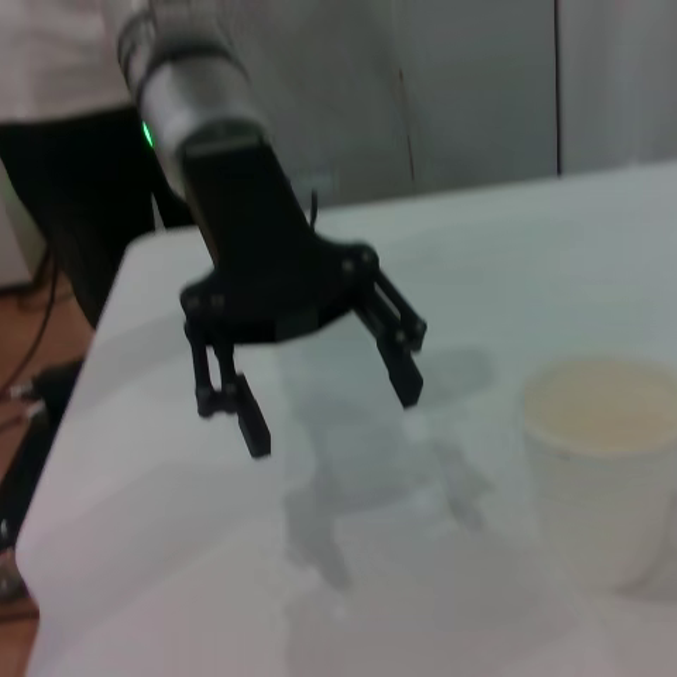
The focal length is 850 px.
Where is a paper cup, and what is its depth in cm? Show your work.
Position in the image: (608, 422)
Opposite edges: (609, 358), (609, 590)
Apparent size = 590 - 358 = 232 px
Real size ≈ 10.4 cm
Distance from the camera = focal length · real size / apparent size = 850 · 10.4 / 232 = 38.1 cm
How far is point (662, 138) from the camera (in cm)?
105.4
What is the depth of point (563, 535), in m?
0.380
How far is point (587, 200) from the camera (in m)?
0.759
